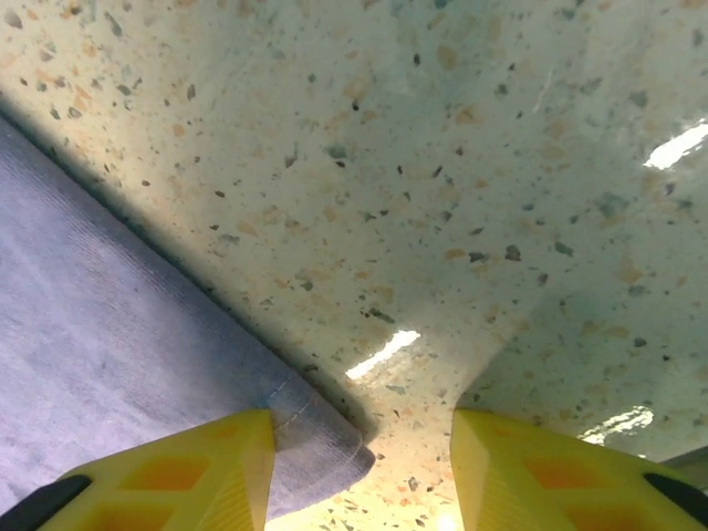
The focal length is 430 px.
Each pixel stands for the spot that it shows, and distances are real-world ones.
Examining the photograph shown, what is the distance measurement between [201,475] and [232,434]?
0.014 m

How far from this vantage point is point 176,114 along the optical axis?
74 millimetres

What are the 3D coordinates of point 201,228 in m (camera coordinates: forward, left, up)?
(0.084, 0.030, 0.008)

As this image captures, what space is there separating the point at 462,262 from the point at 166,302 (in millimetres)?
60

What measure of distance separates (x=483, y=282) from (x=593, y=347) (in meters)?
0.023

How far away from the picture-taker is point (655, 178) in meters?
0.061

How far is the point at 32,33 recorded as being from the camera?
0.074 m

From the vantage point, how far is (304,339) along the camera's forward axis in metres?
0.090

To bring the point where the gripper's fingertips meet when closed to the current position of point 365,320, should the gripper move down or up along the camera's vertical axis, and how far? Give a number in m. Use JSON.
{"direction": "up", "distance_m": 0.025}

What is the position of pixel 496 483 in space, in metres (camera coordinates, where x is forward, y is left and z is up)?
(0.066, -0.021, -0.033)

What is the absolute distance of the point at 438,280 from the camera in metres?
0.077

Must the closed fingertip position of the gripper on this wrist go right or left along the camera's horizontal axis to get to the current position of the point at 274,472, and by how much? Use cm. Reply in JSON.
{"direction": "left", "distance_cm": 2.0}

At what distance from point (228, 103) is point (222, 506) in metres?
0.062

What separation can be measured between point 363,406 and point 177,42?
0.077 m

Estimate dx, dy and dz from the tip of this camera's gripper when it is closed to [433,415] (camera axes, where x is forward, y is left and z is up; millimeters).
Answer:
(-2, -15, 4)

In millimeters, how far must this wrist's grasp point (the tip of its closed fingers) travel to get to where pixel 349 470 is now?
12

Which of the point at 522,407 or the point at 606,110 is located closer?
the point at 606,110

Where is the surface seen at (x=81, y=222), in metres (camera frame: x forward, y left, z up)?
(0.085, 0.055, 0.009)

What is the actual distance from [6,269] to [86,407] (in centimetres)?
4.1

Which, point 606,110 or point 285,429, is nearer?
point 606,110

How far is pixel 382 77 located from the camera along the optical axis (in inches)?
2.52

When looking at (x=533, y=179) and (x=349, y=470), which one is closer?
(x=533, y=179)

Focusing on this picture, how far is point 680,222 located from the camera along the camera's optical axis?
0.207ft

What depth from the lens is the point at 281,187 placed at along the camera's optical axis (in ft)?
0.249

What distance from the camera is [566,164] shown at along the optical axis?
0.063 m
